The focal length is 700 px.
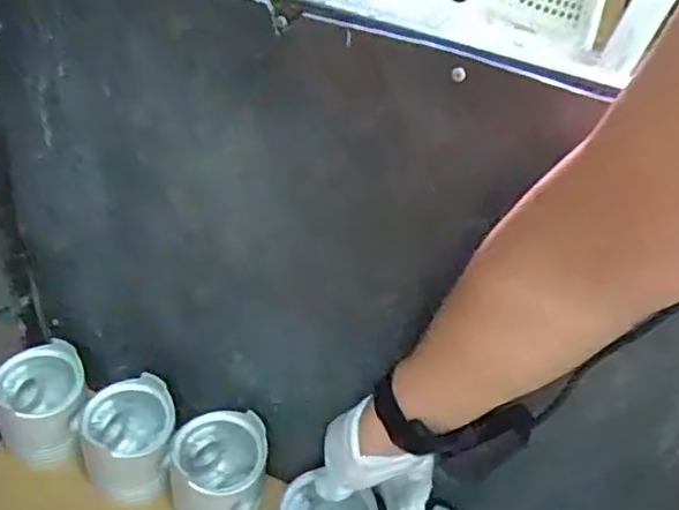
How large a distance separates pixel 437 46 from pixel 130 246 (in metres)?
0.313

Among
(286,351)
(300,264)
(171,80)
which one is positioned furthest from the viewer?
(286,351)

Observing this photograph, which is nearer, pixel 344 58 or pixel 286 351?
pixel 344 58

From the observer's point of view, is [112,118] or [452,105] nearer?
[452,105]

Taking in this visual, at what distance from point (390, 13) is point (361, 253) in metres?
0.814

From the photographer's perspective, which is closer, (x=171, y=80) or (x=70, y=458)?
(x=171, y=80)

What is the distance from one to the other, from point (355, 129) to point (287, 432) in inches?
12.78

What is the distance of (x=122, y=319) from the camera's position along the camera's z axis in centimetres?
63.3

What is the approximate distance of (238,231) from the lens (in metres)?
0.535

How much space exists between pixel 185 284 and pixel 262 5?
10.26 inches

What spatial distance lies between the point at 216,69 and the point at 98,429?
0.364 m

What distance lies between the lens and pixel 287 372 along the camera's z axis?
613 millimetres

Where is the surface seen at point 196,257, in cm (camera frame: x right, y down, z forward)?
(-11.8, 0.2, 57.0)

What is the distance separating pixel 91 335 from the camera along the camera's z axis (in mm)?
670

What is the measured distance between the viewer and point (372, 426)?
49.6cm

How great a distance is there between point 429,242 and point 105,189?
25.7cm

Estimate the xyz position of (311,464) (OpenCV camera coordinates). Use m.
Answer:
(-0.026, 0.196, 0.652)

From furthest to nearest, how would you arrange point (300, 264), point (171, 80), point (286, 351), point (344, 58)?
point (286, 351)
point (300, 264)
point (171, 80)
point (344, 58)

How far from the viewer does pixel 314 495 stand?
618mm

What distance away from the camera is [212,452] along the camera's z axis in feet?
2.100

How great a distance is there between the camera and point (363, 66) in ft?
1.342

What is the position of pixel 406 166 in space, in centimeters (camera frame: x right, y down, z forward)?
(4.2, -5.6, 44.1)

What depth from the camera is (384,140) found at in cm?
43.3
